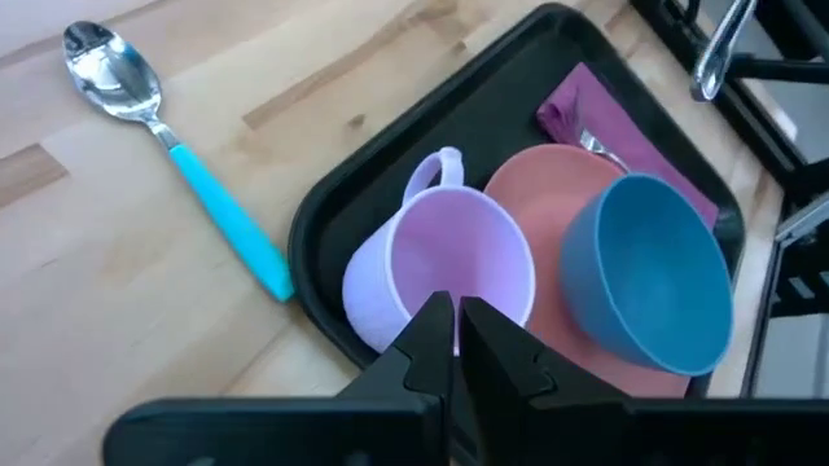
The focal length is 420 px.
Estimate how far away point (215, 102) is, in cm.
27.5
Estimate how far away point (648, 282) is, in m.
0.358
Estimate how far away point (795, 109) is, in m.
0.660
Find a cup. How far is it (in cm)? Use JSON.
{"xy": [446, 264], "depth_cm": 25.5}
